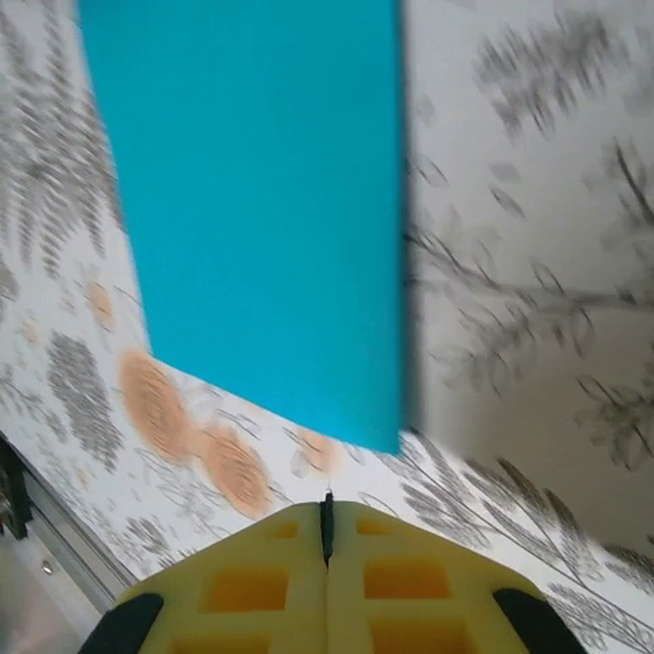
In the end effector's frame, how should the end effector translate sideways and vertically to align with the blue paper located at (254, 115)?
Left: 1.4 cm / up: 6.5 cm
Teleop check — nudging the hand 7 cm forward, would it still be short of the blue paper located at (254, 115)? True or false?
False
